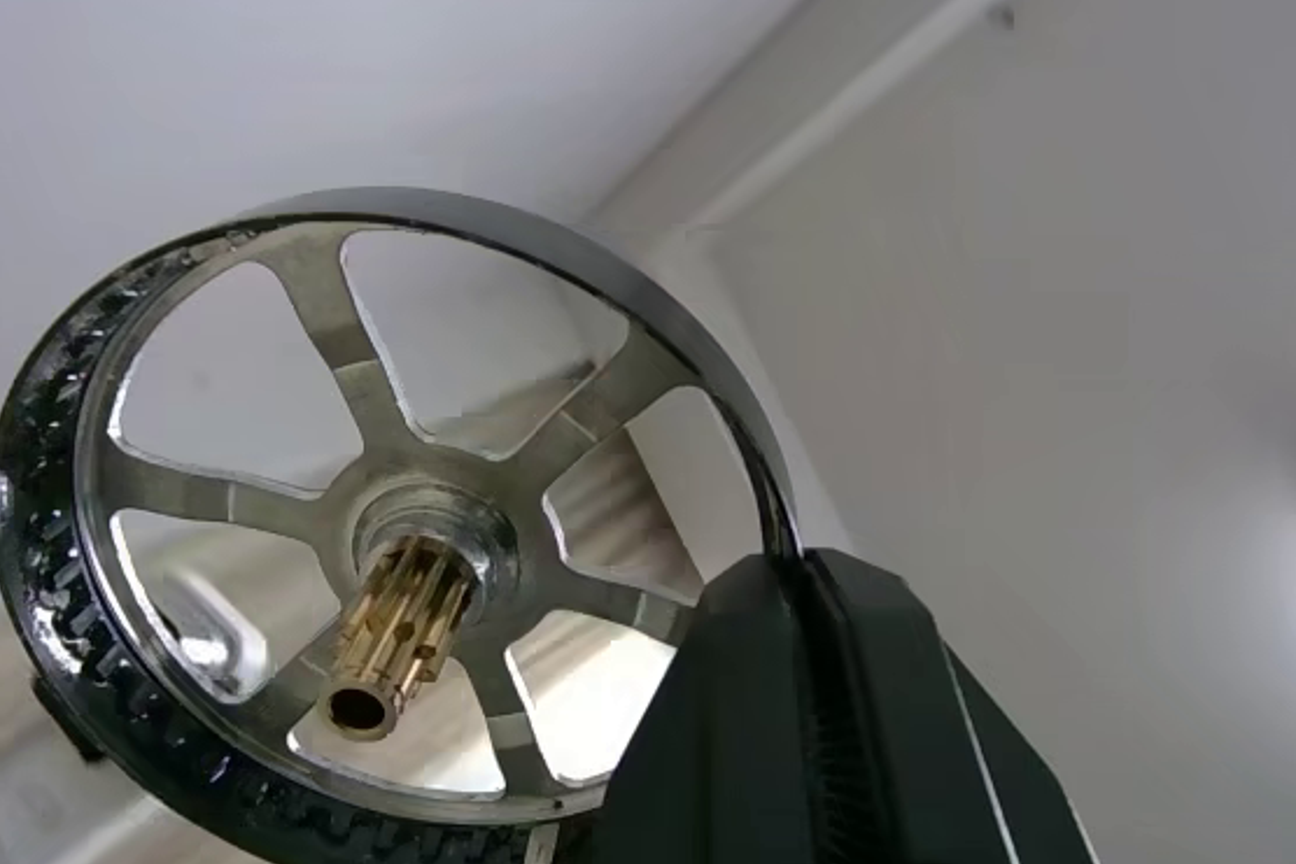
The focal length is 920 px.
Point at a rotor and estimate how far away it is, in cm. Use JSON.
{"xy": [385, 564], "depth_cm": 11.1}
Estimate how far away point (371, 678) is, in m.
0.10
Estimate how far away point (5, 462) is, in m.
0.11
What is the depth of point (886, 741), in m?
0.07
